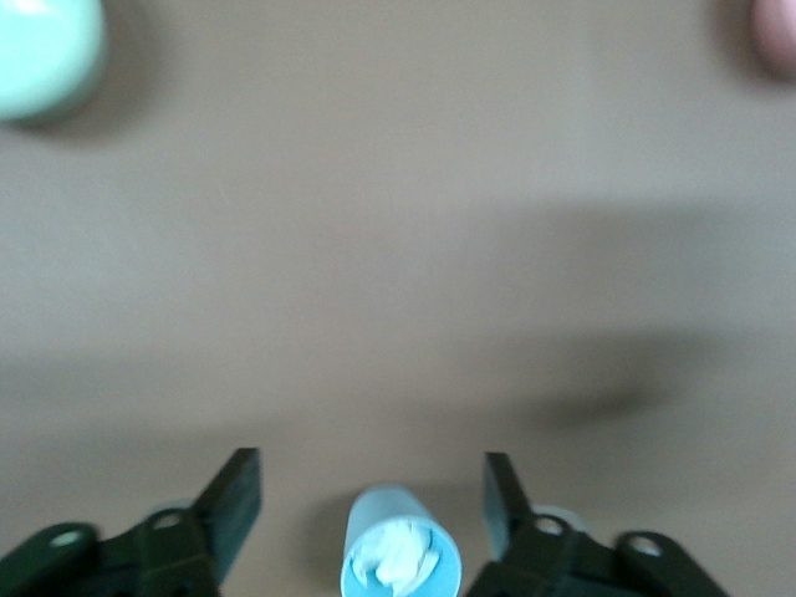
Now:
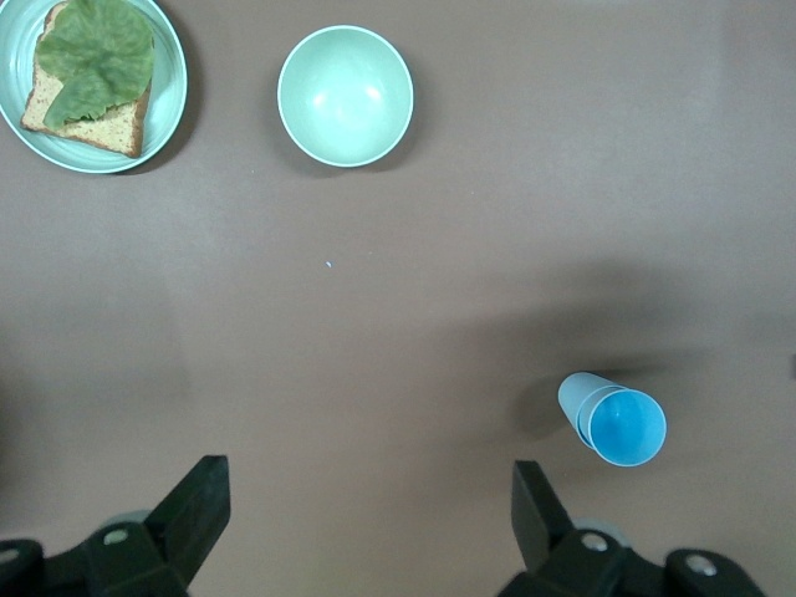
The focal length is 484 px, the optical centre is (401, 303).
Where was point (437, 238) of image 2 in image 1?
[155, 249]
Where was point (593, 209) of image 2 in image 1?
[412, 226]
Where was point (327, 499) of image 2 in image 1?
out of view
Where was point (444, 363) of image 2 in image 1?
[158, 458]
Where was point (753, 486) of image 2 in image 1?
out of view
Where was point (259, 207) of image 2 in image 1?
out of view
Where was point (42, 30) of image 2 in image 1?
out of view
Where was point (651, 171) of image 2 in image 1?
[498, 178]
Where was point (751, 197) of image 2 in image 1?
[638, 230]
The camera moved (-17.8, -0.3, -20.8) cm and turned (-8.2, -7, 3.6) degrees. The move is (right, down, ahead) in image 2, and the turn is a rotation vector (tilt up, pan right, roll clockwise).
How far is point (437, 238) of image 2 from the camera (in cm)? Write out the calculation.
Same point in image 1: (155, 249)
Lens distortion: small
Corrected for the turn = (155, 249) rotated by (8.2, 7, -3.6) degrees = (216, 196)
Shift in x = 216 - 437 = -221 px
Pixels from centre = 216 - 401 = -185 px
Depth = (focal length * move right - pixels from centre * move ahead) / shift = (484 * (-17.8) - (-185) * (-20.8)) / (-221) = (-8615.2 - 3848) / (-221) = -12463.2 / (-221) = 56.4 cm
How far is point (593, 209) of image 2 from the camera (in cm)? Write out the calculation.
Same point in image 1: (412, 226)
Lens distortion: small
Corrected for the turn = (412, 226) rotated by (8.2, 7, -3.6) degrees = (466, 149)
Shift in x = 466 - 593 = -127 px
Pixels from centre = 466 - 401 = 65 px
Depth = (focal length * move right - pixels from centre * move ahead) / shift = (484 * (-17.8) - 65 * (-20.8)) / (-127) = (-8615.2 - (-1352)) / (-127) = -7263.2 / (-127) = 57.2 cm
